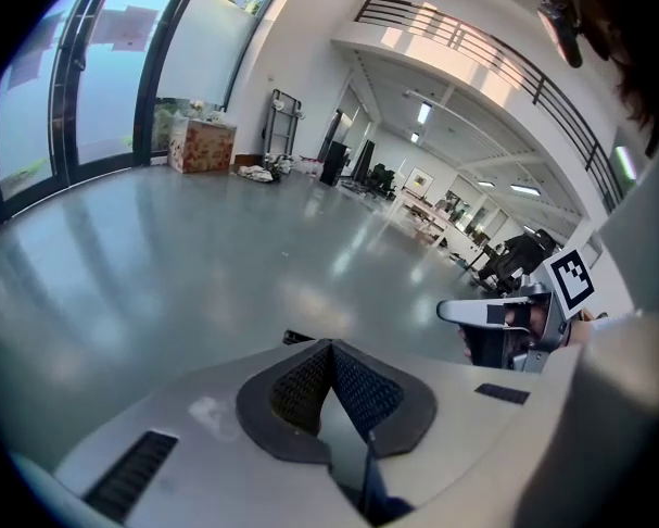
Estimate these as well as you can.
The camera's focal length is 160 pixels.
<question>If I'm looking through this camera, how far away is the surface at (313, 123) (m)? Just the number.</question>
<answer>2.566</answer>
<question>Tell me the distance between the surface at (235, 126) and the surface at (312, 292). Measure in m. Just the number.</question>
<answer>1.933</answer>
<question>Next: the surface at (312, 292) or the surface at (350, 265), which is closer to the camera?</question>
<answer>surface at (312, 292)</answer>
